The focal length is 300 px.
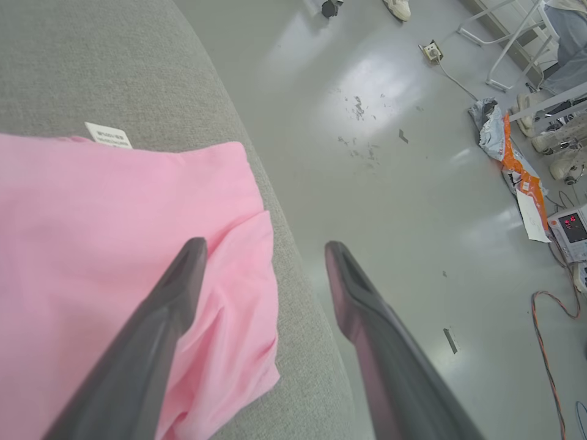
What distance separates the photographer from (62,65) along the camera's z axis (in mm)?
182

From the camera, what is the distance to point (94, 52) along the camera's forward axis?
7.91 inches

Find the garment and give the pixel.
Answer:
[46,245]

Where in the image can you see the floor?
(413, 183)

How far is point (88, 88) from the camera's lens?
7.40 inches

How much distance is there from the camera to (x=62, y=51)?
7.29 inches

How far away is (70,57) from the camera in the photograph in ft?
0.613

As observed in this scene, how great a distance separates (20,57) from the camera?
166mm
